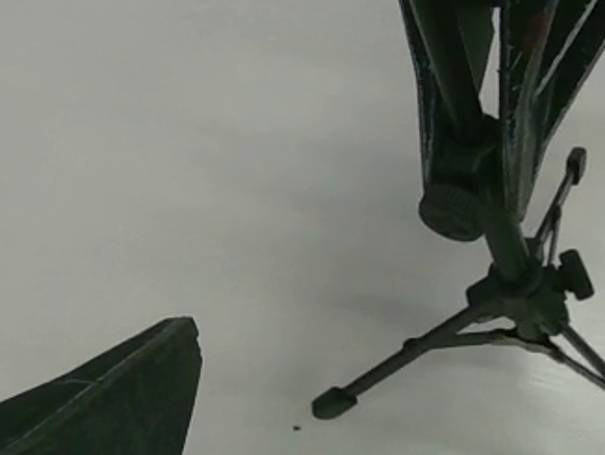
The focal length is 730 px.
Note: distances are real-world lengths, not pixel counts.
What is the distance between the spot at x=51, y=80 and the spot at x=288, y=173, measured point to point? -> 19.2 centimetres
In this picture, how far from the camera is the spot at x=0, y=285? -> 45.2 centimetres
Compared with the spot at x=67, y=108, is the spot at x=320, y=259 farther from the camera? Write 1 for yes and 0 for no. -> 0
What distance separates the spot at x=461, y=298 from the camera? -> 39.4 centimetres
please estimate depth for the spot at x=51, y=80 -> 52.7 centimetres
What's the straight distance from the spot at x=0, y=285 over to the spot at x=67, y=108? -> 13.0 centimetres
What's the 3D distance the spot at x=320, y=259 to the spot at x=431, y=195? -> 20.3 centimetres
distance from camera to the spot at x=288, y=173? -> 45.3 centimetres
